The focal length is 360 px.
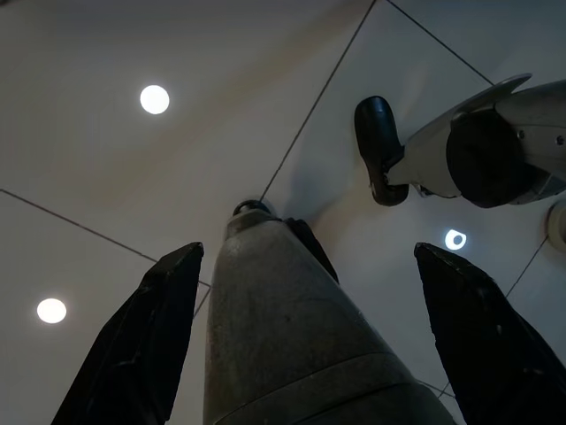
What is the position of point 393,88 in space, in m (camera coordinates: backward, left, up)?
(-0.645, -0.190, 0.218)

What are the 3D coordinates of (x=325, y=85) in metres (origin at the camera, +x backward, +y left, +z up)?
(-0.630, -0.066, 0.219)

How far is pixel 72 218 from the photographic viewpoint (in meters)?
0.61

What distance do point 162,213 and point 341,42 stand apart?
0.43 metres

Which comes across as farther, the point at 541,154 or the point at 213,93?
the point at 213,93

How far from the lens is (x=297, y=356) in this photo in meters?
0.12

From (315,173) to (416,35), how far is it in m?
0.30

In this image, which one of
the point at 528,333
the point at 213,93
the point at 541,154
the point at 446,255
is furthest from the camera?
the point at 213,93

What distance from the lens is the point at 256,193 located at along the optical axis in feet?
2.12

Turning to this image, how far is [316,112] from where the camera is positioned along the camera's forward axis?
0.64 m

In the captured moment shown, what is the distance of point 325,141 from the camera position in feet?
2.12

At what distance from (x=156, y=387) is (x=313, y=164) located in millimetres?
591

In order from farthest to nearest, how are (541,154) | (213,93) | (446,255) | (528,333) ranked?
(213,93), (541,154), (446,255), (528,333)

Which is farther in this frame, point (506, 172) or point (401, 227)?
point (401, 227)

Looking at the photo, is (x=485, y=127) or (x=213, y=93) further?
(x=213, y=93)

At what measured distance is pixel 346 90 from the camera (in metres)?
0.63

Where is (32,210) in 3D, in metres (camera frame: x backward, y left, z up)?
(-0.595, 0.427, 0.000)

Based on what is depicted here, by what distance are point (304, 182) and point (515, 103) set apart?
1.349ft

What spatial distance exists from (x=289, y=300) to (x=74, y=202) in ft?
1.93

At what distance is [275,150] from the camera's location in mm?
636

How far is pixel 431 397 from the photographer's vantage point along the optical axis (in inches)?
4.26

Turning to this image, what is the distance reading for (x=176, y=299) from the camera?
0.09m

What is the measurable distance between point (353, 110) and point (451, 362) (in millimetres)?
596
